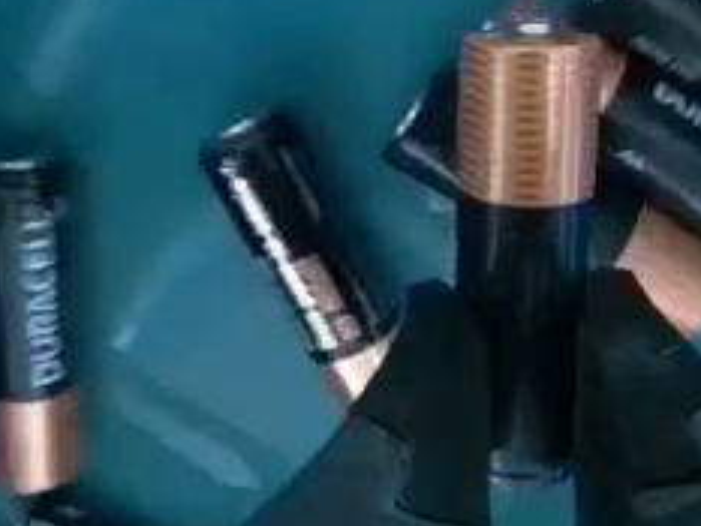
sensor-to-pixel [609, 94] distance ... 114 millimeters
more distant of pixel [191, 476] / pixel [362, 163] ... Pixel [191, 476]
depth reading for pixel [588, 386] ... 82 millimeters
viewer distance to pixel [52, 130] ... 130 millimeters
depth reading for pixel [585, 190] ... 96 millimeters
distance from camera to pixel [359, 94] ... 127 millimeters
